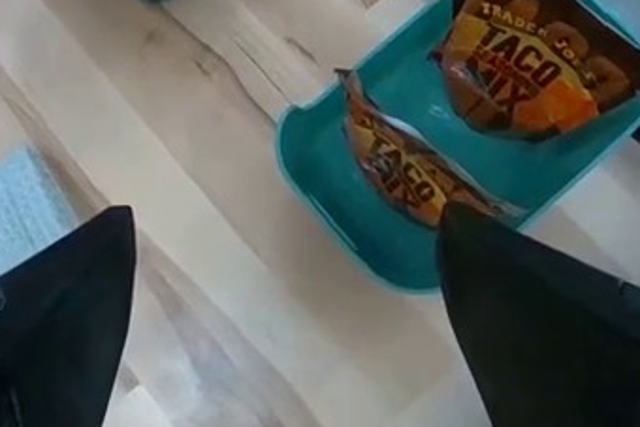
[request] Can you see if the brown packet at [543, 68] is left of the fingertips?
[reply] no
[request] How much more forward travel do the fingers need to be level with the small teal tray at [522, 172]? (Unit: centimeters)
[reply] Around 18.4 cm to go.
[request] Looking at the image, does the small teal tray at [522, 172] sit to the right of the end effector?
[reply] yes
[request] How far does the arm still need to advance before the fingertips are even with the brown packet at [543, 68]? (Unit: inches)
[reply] 5.5 in forward.
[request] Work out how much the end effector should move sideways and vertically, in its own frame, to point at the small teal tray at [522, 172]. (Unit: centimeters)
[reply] The gripper should go 12.9 cm right and 6.9 cm down.
